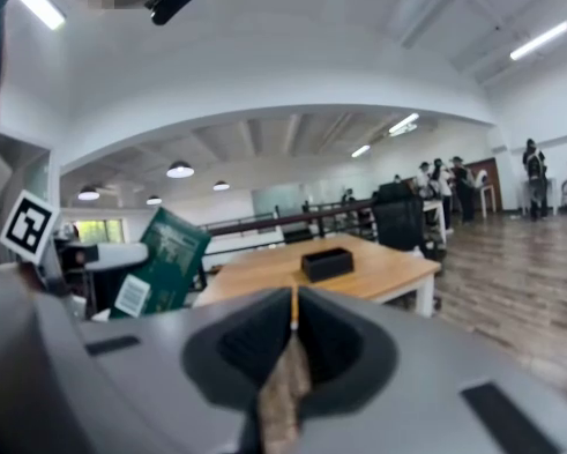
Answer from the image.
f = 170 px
The container at pixel (328, 260) lies at roughly 0.72 m from the camera.
The estimated depth of the spot at (255, 95) from the camera is 1.53 m.
The distance from the camera to the spot at (247, 123) comes out to 4.41 m.
The distance from the camera to the spot at (216, 211) comes out to 7.15 m.
Looking through the camera, the spot at (256, 157) is about 7.01 m away.
The spot at (296, 179) is more remote from the camera than the spot at (247, 103) by 5.67 m.
The camera sees the spot at (322, 140) at a depth of 6.10 m.
The spot at (255, 95) and the container at pixel (328, 260) are 1.80 m apart.
